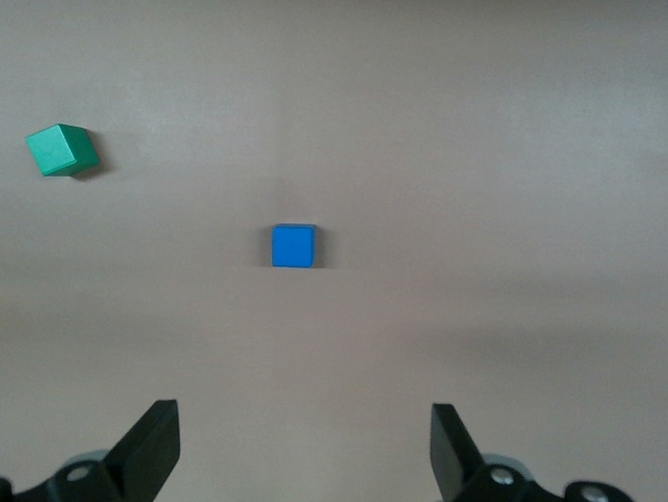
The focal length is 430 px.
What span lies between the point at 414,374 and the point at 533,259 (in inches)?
8.90

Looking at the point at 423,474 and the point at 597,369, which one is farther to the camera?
the point at 423,474

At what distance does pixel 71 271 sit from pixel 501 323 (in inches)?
23.61

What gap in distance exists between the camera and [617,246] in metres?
0.56

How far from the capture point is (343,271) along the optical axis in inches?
22.87

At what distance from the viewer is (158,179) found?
570mm

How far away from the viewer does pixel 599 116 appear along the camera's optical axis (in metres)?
0.54

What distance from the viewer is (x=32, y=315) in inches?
24.03

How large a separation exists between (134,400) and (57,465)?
17.2cm

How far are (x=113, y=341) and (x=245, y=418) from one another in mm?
219

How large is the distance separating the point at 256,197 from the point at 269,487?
43.6 centimetres

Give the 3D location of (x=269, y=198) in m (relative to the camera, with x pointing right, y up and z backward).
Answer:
(-0.085, 0.069, -0.568)

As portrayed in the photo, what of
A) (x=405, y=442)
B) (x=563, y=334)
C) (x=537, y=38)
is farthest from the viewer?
(x=405, y=442)

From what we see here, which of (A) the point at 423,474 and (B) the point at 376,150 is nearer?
(B) the point at 376,150

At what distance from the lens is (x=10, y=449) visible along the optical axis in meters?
0.65

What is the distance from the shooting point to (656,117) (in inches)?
20.95

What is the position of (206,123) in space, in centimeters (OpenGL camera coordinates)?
(-16.4, 16.4, -55.6)

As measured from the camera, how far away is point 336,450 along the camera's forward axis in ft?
2.06

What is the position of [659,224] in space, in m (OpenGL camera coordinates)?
(0.427, 0.034, -0.554)

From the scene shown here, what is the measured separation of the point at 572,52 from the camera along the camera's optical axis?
0.52 m

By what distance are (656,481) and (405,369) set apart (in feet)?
1.34

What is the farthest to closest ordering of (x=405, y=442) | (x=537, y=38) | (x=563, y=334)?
1. (x=405, y=442)
2. (x=563, y=334)
3. (x=537, y=38)

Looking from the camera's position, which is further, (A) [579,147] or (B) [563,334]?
(B) [563,334]
